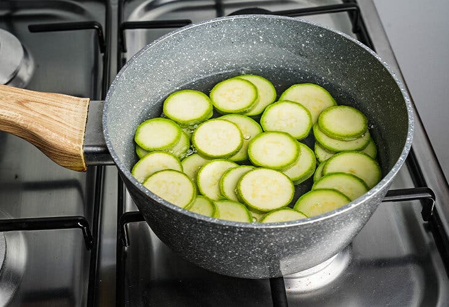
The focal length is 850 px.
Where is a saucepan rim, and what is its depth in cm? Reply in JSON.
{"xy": [262, 226], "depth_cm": 50.4}
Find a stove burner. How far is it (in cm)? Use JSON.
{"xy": [318, 274], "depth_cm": 61.3}
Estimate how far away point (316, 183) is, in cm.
61.9
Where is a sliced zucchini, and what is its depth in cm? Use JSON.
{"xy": [320, 201], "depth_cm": 59.9}
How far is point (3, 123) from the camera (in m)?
0.590
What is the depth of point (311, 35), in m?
0.652
